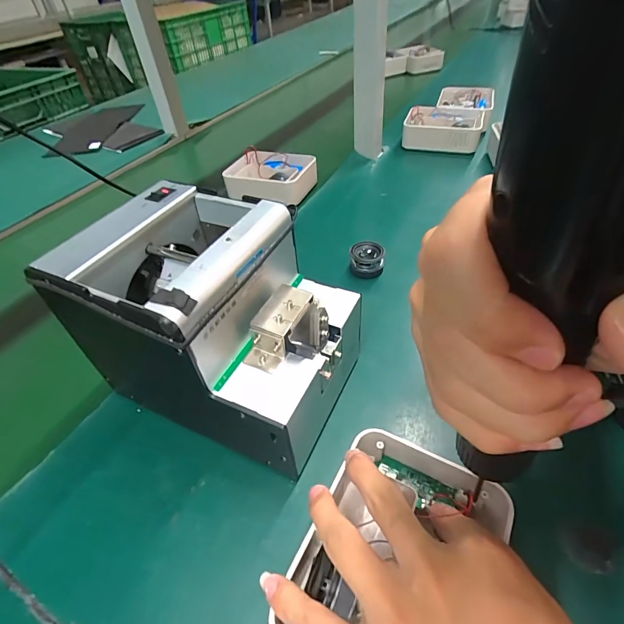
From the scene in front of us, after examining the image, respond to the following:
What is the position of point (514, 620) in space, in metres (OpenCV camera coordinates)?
(0.067, 0.103, 0.125)

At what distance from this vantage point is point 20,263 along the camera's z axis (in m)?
0.642

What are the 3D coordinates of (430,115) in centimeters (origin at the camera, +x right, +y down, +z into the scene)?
(20.6, -34.1, 65.0)

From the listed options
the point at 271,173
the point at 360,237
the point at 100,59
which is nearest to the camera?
the point at 360,237

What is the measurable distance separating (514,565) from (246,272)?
0.197 m

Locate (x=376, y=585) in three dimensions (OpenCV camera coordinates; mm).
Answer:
(27, 114, 156)

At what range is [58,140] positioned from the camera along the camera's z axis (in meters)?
0.849

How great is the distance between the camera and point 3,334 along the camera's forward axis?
1.277 ft

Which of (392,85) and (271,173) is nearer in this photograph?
(271,173)

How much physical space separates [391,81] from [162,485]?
43.78 inches

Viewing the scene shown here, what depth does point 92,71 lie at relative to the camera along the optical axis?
202.4 centimetres

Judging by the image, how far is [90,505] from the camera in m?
0.274

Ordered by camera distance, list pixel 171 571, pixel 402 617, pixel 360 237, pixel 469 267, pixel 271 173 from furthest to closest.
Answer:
pixel 271 173 → pixel 360 237 → pixel 171 571 → pixel 402 617 → pixel 469 267

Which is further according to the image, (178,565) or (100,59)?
(100,59)

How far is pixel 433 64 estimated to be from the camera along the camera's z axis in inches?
38.86

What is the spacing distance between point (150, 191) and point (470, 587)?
30.6 cm

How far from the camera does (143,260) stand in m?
0.272

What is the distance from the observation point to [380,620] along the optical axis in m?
0.145

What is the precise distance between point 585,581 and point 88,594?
0.306 metres

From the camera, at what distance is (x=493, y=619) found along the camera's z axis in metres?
0.126

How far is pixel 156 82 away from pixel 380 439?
794mm

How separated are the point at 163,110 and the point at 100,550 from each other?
0.791 meters

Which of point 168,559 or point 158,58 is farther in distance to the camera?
point 158,58
